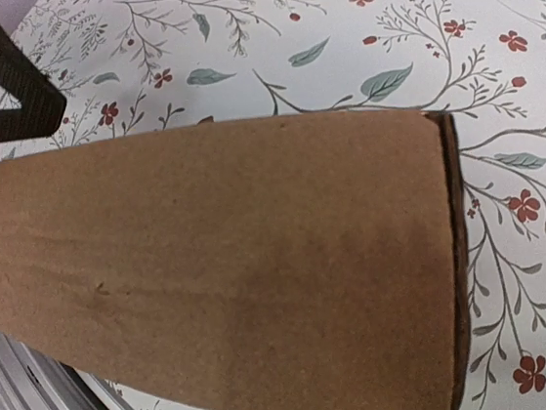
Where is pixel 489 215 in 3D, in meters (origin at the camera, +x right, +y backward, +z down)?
(0.092, -0.121, 0.004)

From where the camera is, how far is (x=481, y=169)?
0.127 metres

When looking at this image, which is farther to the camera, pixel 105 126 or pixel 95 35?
pixel 95 35

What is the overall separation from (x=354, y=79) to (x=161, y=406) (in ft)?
0.626

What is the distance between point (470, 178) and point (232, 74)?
0.135m

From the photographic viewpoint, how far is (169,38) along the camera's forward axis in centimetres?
20.6

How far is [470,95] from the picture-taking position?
0.447 feet

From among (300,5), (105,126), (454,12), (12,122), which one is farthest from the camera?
(105,126)

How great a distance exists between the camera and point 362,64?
0.514 feet

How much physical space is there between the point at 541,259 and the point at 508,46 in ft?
0.375

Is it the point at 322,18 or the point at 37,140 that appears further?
the point at 37,140

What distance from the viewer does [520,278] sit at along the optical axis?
11.0 cm

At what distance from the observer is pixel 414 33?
15.3cm

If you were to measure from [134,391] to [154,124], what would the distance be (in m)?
0.151

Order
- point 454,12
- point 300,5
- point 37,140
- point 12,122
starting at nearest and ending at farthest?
1. point 12,122
2. point 454,12
3. point 300,5
4. point 37,140

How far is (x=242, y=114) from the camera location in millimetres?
169

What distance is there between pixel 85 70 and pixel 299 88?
7.37 inches

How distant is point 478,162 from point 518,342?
0.265ft

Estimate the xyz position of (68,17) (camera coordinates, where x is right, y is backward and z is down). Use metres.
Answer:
(-0.224, -0.277, -0.204)

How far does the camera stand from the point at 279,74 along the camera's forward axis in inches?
6.66

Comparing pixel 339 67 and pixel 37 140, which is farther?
pixel 37 140

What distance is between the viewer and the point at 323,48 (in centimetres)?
16.6

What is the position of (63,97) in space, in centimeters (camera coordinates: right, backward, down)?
(-7.6, -10.0, -3.9)
